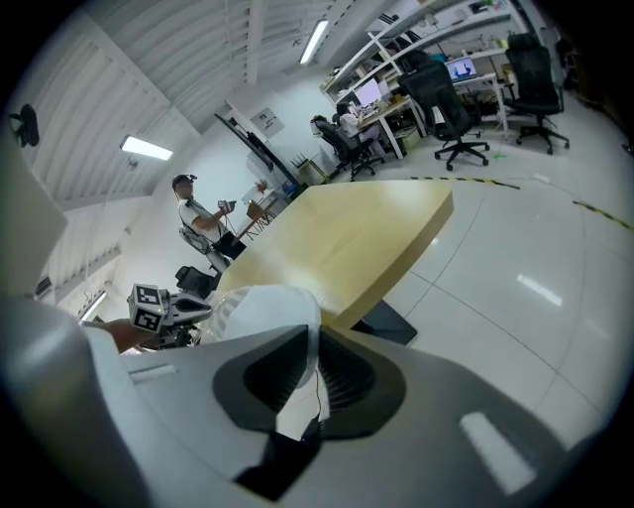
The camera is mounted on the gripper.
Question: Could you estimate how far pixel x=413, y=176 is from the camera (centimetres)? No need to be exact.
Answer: Pixel x=413, y=176 sits 150 cm from the camera.

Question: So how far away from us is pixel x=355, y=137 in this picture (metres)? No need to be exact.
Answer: Pixel x=355, y=137 sits 1.91 m from the camera.

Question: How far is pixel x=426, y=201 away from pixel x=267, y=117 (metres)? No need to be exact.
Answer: Going straight from pixel x=426, y=201 to pixel x=267, y=117 covers 3.83 m.

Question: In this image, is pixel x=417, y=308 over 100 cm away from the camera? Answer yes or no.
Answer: no

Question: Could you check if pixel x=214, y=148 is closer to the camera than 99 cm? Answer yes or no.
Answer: no

